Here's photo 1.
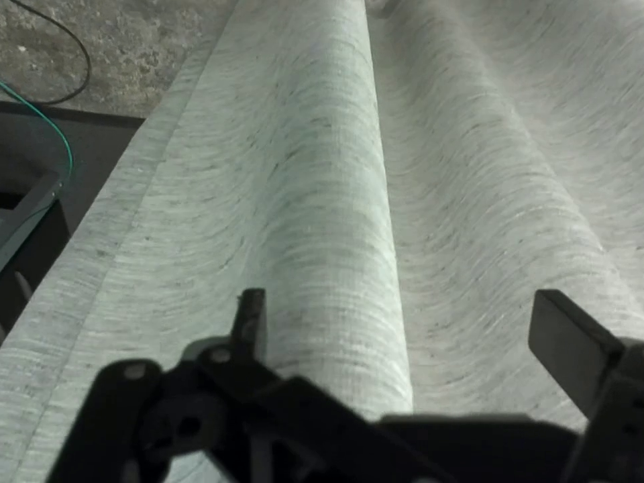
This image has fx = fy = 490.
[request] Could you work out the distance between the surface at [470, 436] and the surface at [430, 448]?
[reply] 0.3 in.
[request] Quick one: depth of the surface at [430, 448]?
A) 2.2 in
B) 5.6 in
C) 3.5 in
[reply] C
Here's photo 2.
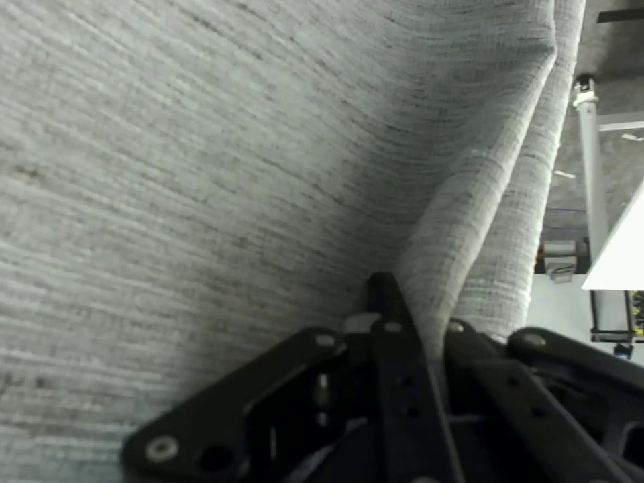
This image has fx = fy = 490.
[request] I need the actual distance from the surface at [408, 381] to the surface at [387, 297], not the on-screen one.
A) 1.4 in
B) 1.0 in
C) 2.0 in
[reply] C
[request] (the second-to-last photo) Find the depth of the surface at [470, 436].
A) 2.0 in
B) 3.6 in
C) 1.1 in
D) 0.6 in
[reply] B
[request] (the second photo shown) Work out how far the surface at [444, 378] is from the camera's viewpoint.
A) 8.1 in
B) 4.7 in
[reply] B
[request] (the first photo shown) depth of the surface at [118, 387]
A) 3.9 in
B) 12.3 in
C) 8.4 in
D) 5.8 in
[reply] A
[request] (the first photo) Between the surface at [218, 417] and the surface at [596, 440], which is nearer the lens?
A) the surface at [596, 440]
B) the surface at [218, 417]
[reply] A
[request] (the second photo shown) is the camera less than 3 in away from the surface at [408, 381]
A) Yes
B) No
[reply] B
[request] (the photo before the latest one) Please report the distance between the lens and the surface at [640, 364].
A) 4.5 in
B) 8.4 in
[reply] A
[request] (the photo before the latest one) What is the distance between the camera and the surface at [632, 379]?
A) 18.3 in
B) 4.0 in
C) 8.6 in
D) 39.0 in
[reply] B
